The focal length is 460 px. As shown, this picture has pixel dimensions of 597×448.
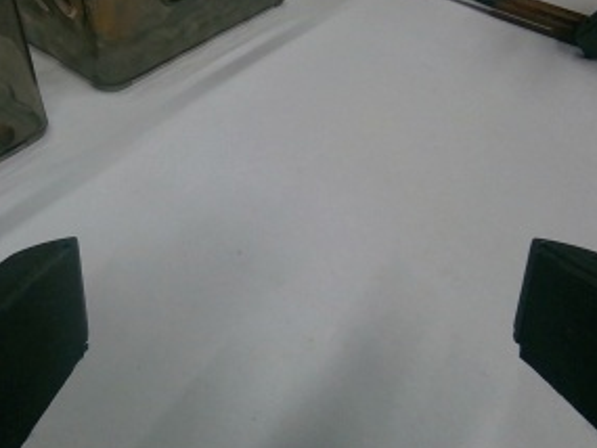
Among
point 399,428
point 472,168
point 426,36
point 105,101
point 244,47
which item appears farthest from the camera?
point 426,36

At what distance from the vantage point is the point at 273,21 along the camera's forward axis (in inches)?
10.83

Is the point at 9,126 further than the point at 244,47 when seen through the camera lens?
No

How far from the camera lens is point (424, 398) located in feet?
0.466

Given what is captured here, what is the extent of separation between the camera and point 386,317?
15.8cm

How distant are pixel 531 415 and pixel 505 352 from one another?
2.0 centimetres

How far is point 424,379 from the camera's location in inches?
5.75

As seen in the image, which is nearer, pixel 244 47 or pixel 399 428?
pixel 399 428

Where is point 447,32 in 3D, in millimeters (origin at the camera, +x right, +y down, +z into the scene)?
(97, -126, 308)

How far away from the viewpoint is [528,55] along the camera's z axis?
0.307m

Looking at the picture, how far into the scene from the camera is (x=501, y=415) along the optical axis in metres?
0.144

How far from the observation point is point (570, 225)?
208 mm

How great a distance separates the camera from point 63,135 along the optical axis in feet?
0.594

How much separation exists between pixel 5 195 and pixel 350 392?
13.8 cm

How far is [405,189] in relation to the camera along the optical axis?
0.201m

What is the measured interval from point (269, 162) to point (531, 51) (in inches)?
8.69

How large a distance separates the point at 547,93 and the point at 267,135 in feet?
0.590

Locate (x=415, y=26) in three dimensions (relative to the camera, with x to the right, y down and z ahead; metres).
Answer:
(0.076, -0.130, 0.305)

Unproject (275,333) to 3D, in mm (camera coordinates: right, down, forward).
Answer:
(-8, 35, 145)

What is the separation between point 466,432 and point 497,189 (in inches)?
4.53

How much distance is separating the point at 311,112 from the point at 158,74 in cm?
7.8

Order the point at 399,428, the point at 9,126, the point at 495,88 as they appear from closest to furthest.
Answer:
the point at 399,428 → the point at 9,126 → the point at 495,88

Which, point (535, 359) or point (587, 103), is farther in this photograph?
point (587, 103)
